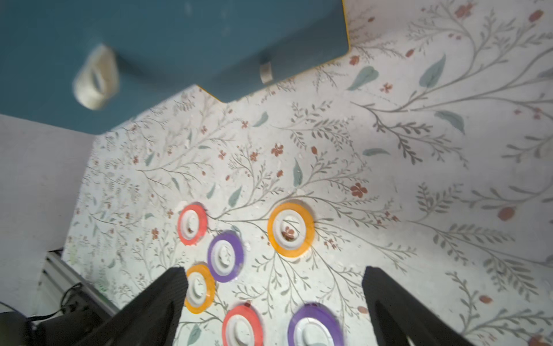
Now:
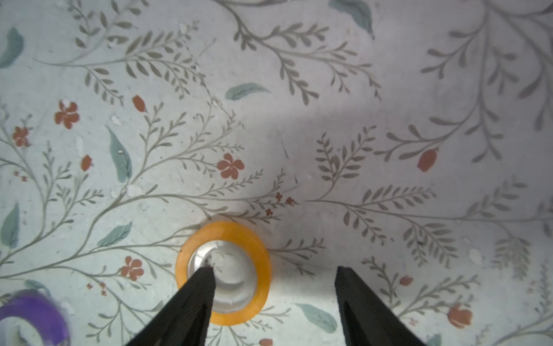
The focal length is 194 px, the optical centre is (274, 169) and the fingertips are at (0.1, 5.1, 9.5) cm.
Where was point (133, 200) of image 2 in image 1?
[298, 197]
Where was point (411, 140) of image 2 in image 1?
[492, 197]
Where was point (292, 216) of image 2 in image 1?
[395, 228]
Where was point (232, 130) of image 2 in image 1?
[363, 171]
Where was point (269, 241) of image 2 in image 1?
[376, 240]
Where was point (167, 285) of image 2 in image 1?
[304, 249]
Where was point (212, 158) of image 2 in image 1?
[348, 183]
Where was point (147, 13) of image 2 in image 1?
[328, 110]
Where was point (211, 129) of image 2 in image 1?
[350, 168]
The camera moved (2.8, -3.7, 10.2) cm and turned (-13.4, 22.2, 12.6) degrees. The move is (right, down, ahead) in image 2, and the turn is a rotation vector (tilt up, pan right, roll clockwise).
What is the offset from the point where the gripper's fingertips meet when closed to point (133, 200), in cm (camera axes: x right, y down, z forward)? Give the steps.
In image 1: (298, 197)
Lens distortion: small
Without the rotation = (298, 197) rotated by (13.4, -22.2, -12.6) degrees = (222, 154)
Shift in x = 222 - 133 = 89 px
Pixels from centre = 222 - 274 = -52 px
Depth = (focal length * move right - pixels from centre * move ahead) / shift = (194 * 2.8 - (-52) * 10.2) / 89 = (543.2 - (-530.4)) / 89 = 1073.6 / 89 = 12.1 cm
Right of the camera = (x - centre x) * depth / focal length = (133 - 274) * 12.1 / 194 = -8.8 cm
Down from the camera = (y - centre y) * depth / focal length = (200 - 169) * 12.1 / 194 = 1.9 cm
From the fingertips = (right, down, depth) - fingertips = (-8.8, 1.9, 12.1) - (0.1, 5.1, 9.5) = (-8.9, -3.2, 2.6) cm
Would the fingertips close on that exact spot? no
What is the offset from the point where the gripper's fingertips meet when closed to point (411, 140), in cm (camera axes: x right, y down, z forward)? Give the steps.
In image 1: (492, 197)
Lens distortion: small
Without the rotation = (492, 197) rotated by (13.4, -22.2, -12.6) degrees = (368, 120)
Shift in x = 368 - 411 = -43 px
Pixels from centre = 368 - 274 = 94 px
Depth = (focal length * move right - pixels from centre * move ahead) / shift = (194 * 2.8 - 94 * 10.2) / (-43) = (543.2 - 958.8) / (-43) = -415.6 / (-43) = 9.7 cm
Right of the camera = (x - centre x) * depth / focal length = (411 - 274) * 9.7 / 194 = 6.8 cm
Down from the camera = (y - centre y) * depth / focal length = (140 - 169) * 9.7 / 194 = -1.4 cm
From the fingertips = (right, down, depth) - fingertips = (6.8, -1.4, 9.7) - (0.1, 5.1, 9.5) = (6.7, -6.5, 0.2) cm
Would the fingertips close on that exact spot? no
